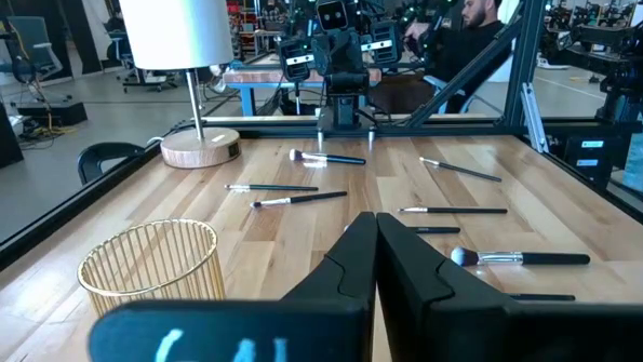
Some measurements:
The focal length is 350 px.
Looking down the gripper's axis, the fingertips are behind the dark-handled brush seen at (486, 258) by 9 inches.
To point right at the dark-handled brush seen at (486, 258), I need to shift 5 inches right and 6 inches down.
